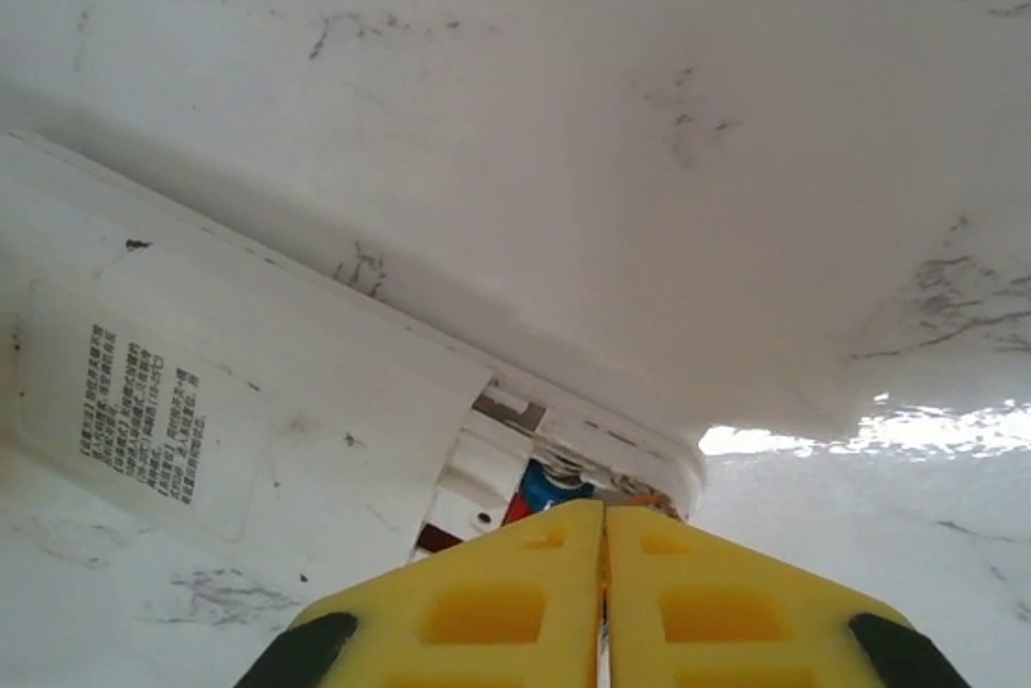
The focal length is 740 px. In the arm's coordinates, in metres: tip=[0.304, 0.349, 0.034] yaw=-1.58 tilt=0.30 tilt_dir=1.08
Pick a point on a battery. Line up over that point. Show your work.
Battery: at (534, 487)
Where the gripper would land: (634, 471)
Offset right in the picture ≈ -0.014 m
Offset up in the picture ≈ -0.001 m
Picture right, in the arm's axes = (cos(yaw), sin(yaw)) = (cos(-1.58), sin(-1.58)) = (-0.009, -1.000)
Picture up, in the arm's axes = (-sin(yaw), cos(yaw)) = (1.000, -0.009)
Move = offset right · picture right + offset up · picture up = -0.014 · (-0.009, -1.000) + (-0.001) · (1.000, -0.009) = (-0.001, 0.014) m
Goal = tip + move = (0.304, 0.349) + (-0.001, 0.014) = (0.303, 0.363) m
Distance to move = √((-0.001)² + 0.014²) = 0.014 m
Lined up before moving (within 0.02 m)? 0.014 < 0.02, so yes
